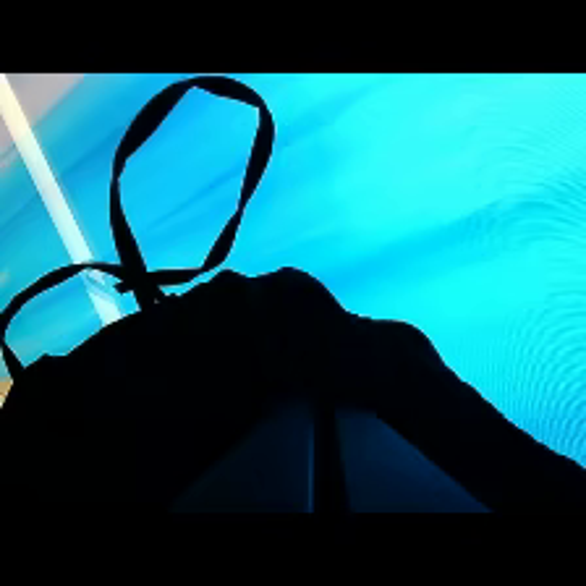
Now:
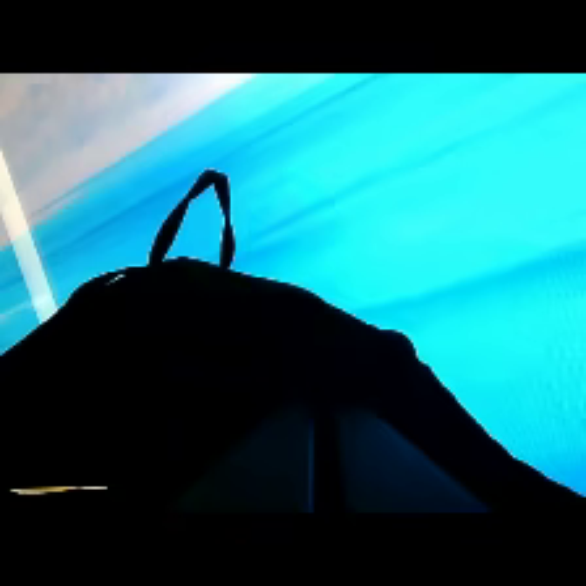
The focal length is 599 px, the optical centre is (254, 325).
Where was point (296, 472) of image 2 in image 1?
on the gripper
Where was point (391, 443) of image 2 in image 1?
on the gripper
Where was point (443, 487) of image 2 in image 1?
on the gripper
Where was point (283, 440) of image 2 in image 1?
on the gripper
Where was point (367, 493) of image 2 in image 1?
on the gripper
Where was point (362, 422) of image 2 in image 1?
on the gripper
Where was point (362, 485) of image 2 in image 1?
on the gripper
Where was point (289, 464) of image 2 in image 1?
on the gripper
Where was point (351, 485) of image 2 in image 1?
on the gripper
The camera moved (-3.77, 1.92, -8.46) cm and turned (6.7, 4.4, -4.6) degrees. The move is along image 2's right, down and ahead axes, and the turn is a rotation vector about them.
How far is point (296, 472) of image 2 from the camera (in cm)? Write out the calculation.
Match in image 1: it moves with the camera, so can't triangulate
Depth by eye ≈ 11.2 cm
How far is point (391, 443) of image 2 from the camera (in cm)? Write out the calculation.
Match in image 1: it moves with the camera, so can't triangulate
Depth by eye ≈ 12.5 cm
